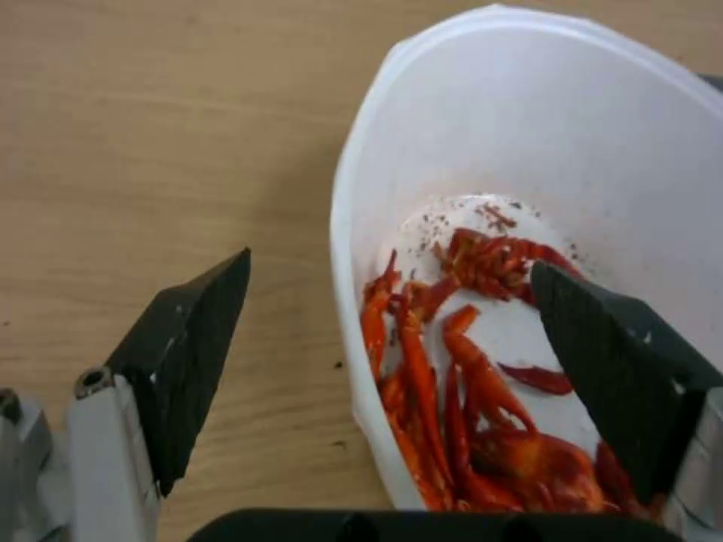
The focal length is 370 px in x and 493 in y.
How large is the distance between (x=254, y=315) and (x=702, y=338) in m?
0.244

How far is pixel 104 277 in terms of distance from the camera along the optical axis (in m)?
0.202

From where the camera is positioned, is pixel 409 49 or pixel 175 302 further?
pixel 409 49

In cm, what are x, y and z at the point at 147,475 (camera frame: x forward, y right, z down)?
(7.4, -4.4, 3.1)

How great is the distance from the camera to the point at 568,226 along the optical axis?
0.230 metres

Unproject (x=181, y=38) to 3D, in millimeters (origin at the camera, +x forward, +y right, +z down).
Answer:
(293, -145, -142)

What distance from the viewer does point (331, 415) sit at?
0.195 meters

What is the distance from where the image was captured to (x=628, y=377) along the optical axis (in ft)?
0.274

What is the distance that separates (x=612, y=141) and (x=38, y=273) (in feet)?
1.066

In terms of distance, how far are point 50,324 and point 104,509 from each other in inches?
7.02

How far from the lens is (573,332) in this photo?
104mm

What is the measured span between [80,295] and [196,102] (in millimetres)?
129

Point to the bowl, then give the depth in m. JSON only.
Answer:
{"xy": [603, 150], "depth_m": 0.211}

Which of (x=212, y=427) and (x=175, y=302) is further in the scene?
(x=212, y=427)

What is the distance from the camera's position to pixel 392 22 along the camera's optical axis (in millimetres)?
357

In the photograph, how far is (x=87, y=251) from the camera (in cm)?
20.7

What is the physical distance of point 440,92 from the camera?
0.196 metres

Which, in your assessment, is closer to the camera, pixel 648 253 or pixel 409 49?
pixel 409 49
